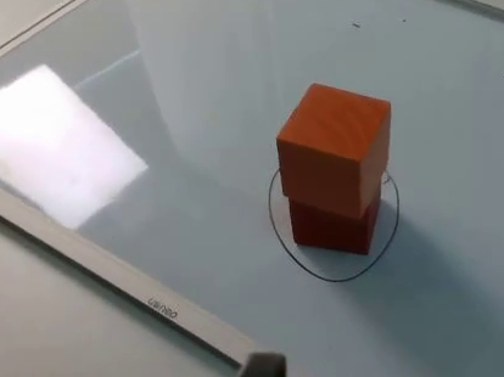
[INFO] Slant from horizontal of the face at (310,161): 90 degrees
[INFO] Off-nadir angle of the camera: 43 degrees
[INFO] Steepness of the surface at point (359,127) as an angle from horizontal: 2 degrees
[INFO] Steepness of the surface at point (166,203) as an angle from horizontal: 2 degrees
